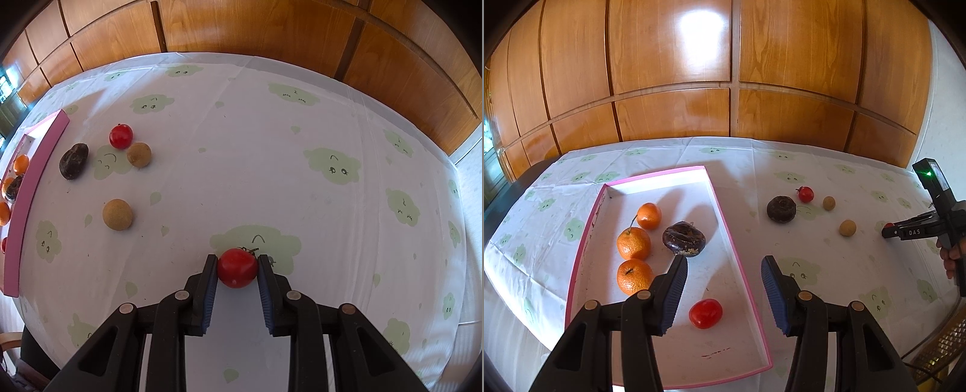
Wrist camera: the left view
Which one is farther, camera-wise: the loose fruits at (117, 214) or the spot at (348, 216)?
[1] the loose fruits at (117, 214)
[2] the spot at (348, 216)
[2]

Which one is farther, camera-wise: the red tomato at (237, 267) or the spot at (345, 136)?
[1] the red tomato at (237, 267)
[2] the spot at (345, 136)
[2]

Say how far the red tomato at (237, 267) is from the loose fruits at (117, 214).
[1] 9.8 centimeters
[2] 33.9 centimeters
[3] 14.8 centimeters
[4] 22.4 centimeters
[1]

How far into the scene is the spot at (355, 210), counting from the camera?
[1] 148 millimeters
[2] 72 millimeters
[1]

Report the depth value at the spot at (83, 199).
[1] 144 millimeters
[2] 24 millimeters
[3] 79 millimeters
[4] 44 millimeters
[1]

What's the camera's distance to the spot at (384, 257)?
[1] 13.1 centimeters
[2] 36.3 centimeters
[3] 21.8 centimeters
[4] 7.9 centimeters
[1]

